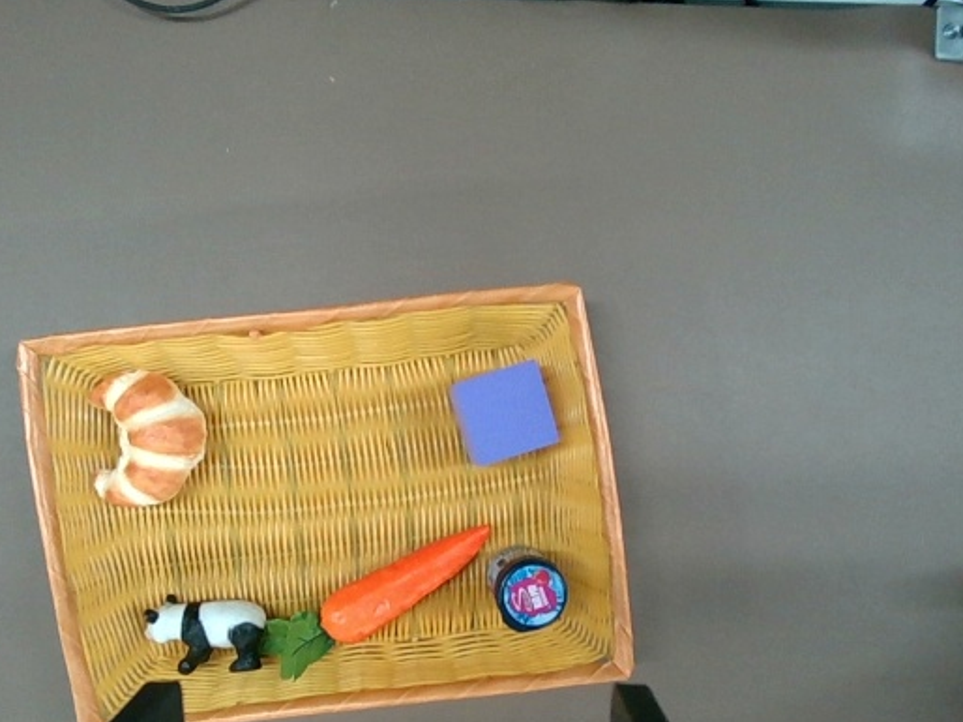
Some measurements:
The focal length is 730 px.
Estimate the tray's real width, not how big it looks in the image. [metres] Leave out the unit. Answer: 0.279
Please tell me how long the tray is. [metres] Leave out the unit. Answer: 0.397
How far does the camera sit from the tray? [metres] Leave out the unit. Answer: 0.563
